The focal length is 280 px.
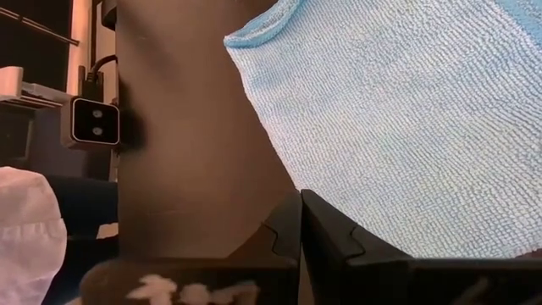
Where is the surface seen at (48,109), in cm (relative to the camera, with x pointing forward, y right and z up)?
(105.5, -87.1, 17.4)

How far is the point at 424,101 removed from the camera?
149 millimetres

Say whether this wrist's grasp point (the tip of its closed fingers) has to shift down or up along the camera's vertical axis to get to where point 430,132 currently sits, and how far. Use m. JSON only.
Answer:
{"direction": "up", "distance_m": 0.030}

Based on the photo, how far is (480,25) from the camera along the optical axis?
13.7 cm

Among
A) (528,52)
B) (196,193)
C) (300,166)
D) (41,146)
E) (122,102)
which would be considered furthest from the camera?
(41,146)

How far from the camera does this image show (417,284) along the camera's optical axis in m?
0.035

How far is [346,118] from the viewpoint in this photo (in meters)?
0.168

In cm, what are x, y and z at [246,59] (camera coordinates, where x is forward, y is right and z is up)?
(21.1, -2.1, 7.3)

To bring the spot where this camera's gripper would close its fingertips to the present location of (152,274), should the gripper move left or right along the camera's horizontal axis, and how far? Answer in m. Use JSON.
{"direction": "left", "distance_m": 0.026}

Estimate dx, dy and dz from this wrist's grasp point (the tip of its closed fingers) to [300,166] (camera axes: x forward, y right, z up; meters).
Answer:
(0.070, 0.007, 0.011)

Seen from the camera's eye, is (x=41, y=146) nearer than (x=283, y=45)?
No

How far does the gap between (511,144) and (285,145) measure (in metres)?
0.120

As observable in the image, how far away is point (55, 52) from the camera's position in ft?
6.435

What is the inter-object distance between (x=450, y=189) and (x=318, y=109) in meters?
0.087

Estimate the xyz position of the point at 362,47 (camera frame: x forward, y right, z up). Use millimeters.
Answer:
(168, 56, 66)

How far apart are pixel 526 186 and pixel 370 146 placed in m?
0.071

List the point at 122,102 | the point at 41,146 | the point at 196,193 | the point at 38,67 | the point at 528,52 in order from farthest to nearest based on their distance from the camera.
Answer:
1. the point at 38,67
2. the point at 41,146
3. the point at 122,102
4. the point at 196,193
5. the point at 528,52

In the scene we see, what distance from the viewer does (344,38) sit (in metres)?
0.175

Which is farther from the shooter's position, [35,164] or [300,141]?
[35,164]

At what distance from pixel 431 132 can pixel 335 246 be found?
0.114 metres

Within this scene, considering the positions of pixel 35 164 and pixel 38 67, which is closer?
pixel 35 164

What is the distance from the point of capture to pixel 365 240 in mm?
65

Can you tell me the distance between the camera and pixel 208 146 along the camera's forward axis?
227mm

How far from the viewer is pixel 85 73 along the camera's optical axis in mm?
322

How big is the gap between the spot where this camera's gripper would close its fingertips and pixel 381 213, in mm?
67

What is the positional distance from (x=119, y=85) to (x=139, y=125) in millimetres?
62
